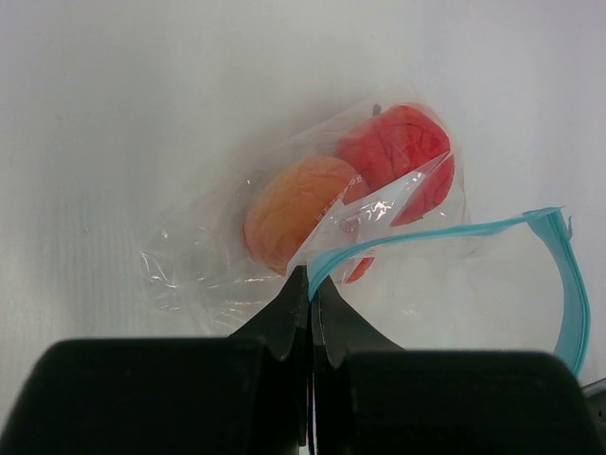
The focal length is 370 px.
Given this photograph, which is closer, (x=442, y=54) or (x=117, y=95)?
(x=117, y=95)

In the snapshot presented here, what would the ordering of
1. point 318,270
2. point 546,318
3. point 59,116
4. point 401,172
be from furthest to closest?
point 546,318 → point 401,172 → point 59,116 → point 318,270

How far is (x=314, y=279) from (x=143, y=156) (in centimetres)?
11.0

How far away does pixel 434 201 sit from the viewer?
20.7cm

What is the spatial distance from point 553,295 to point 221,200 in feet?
1.178

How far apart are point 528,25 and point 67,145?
16.31 inches

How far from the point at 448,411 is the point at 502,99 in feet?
1.221

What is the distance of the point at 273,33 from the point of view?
8.54 inches

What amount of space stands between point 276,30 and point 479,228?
0.739ft

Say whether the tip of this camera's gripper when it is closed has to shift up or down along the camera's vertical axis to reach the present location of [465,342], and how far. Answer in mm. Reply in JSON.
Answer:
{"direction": "down", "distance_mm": 75}

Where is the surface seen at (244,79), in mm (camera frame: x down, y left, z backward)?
(-84, 35, -207)

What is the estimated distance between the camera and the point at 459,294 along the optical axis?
30.1 centimetres

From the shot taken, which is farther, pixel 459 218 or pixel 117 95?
pixel 459 218

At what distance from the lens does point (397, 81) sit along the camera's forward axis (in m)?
0.268

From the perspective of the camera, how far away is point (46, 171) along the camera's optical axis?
0.159m

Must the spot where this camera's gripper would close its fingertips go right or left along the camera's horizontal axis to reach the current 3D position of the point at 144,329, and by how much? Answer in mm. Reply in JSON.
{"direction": "left", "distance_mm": 80}

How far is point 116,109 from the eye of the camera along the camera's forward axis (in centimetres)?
17.4

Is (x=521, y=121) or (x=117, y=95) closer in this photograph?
(x=117, y=95)

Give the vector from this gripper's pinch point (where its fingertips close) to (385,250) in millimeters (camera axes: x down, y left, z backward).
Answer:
(-3, -54, -110)

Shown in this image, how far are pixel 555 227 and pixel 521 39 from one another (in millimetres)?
191

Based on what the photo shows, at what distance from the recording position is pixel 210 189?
0.643 feet

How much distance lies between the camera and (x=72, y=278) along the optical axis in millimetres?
163

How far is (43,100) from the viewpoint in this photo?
0.521 ft

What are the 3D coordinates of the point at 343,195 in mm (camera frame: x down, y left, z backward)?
(-16, -17, -180)

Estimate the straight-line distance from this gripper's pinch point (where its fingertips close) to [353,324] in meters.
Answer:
0.062

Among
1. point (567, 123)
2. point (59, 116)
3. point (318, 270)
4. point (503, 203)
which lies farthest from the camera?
point (567, 123)

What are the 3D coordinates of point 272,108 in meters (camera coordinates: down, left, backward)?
(-0.070, 0.021, -0.215)
